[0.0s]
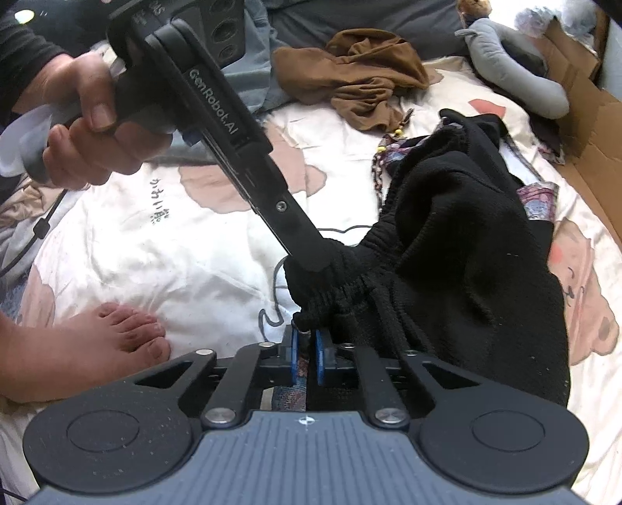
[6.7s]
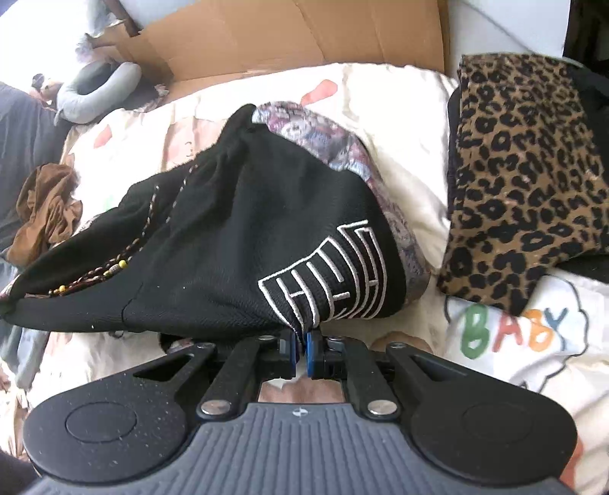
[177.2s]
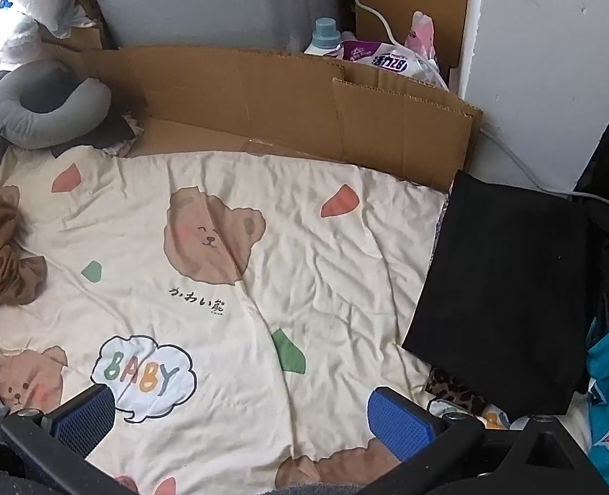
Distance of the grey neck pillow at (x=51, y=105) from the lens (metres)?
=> ~0.774 m
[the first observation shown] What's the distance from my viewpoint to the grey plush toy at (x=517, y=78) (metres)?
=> ~0.371 m
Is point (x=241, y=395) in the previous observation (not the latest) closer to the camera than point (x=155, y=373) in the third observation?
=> yep
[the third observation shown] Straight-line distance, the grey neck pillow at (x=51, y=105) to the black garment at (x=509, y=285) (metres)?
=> ~0.981 m
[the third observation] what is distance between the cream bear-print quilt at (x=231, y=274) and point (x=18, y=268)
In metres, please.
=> ~0.431 m
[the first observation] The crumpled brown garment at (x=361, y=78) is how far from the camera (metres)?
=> ~0.414 m
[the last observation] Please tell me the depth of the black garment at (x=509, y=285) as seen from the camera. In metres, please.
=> ~0.508 m
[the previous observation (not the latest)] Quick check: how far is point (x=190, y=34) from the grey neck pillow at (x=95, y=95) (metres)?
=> ~0.314 m
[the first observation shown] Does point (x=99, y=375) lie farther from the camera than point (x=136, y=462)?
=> yep
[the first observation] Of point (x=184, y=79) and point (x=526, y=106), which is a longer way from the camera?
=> point (x=526, y=106)
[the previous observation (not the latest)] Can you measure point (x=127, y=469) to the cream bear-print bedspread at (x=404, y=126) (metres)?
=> ~0.393 m
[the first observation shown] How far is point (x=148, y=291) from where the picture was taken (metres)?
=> ~0.258 m
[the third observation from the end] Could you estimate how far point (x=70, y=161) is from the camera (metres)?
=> ~0.118 m
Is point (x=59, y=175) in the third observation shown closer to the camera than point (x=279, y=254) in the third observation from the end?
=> nope
